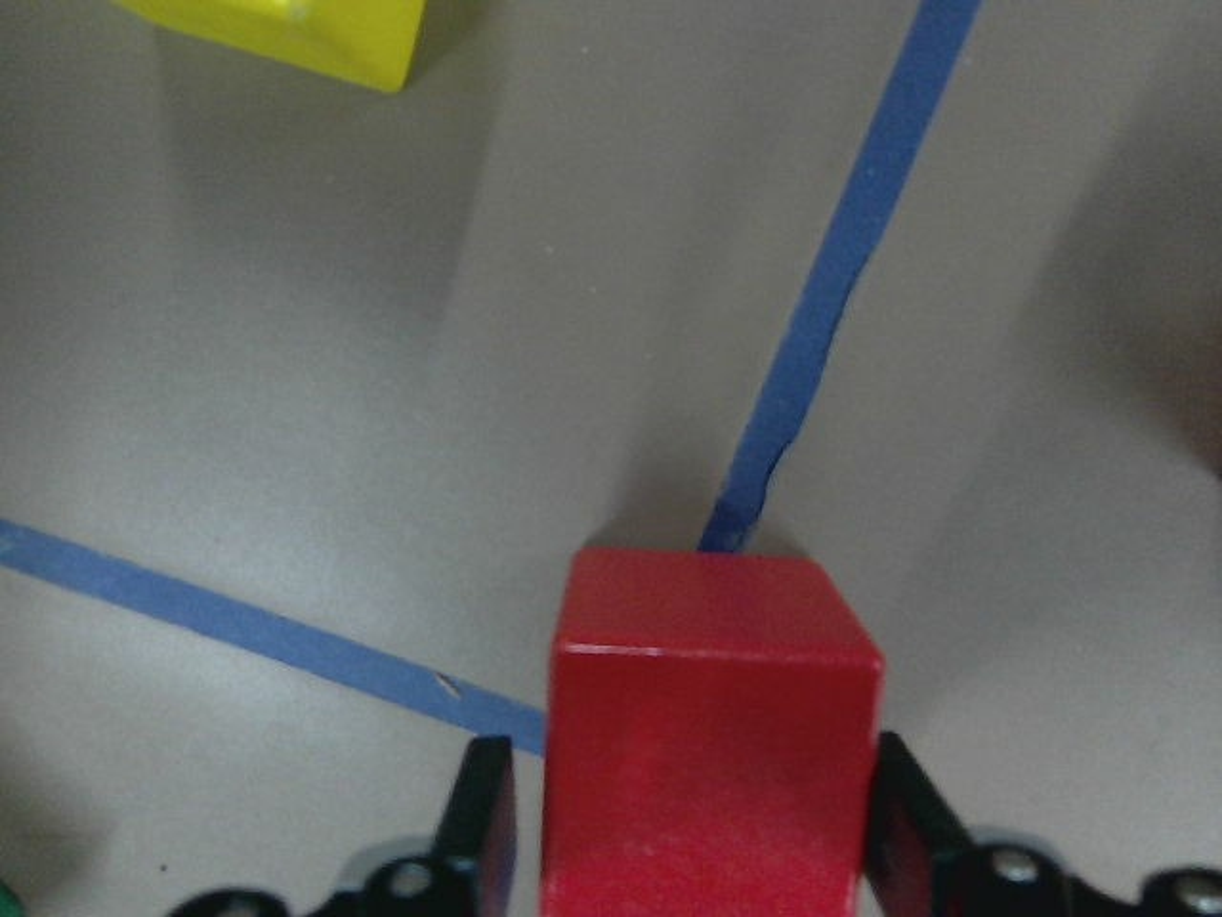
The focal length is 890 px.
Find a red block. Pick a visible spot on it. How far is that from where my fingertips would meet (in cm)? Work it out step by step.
Where the fingertips would meet: at (680, 778), depth ≈ 16.0 cm
Red block: at (718, 677), depth ≈ 13.0 cm
Forward = object depth - fingertip depth = 13.0 - 16.0 = -3.0 cm
Right of the fingertips ≈ 0.3 cm
Down from the fingertips ≈ -2.6 cm
Straight-line distance = √(forward² + right² + down²) = √((-3.0)² + 0.3² + (-2.6)²) = 4.0 cm
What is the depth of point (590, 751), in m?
0.13
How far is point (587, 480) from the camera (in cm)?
17.5
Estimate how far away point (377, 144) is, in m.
0.16
